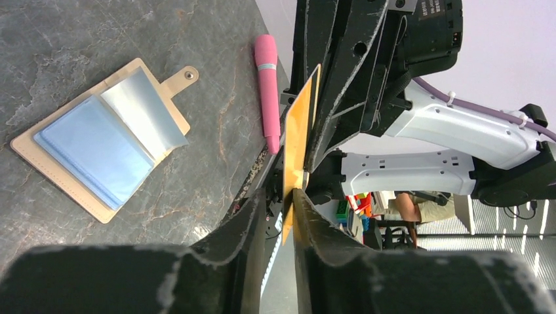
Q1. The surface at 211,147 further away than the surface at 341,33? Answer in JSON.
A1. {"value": true}

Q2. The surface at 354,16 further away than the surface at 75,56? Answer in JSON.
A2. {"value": false}

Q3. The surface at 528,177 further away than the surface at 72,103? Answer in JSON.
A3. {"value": true}

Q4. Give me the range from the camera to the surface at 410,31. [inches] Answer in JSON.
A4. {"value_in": 9.6}

